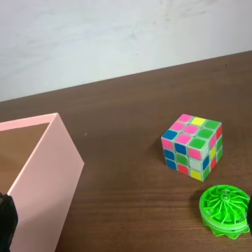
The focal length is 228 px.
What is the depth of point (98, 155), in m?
0.38
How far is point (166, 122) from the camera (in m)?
0.41
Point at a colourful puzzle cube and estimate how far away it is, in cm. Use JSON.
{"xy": [192, 145], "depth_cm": 26.3}
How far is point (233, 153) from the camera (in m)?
0.31
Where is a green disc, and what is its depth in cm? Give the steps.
Location: (225, 209)
Opposite edges: (224, 185), (224, 235)
Size in the image = 235 - 185 = 50 px
Real size ≈ 5.1 cm
Depth = focal length · real size / size in the image = 228 · 5.1 / 50 = 23.3 cm
